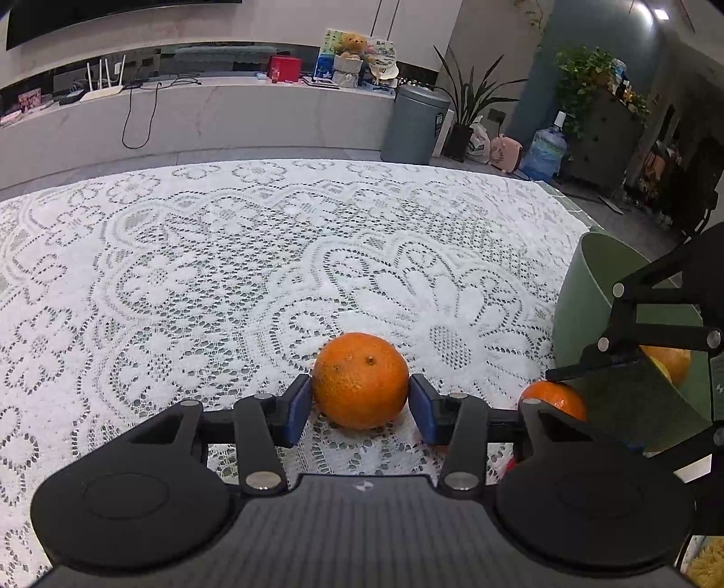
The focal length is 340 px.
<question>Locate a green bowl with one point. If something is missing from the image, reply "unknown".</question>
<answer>(588, 281)</answer>
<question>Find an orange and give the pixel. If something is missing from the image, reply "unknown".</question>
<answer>(360, 380)</answer>
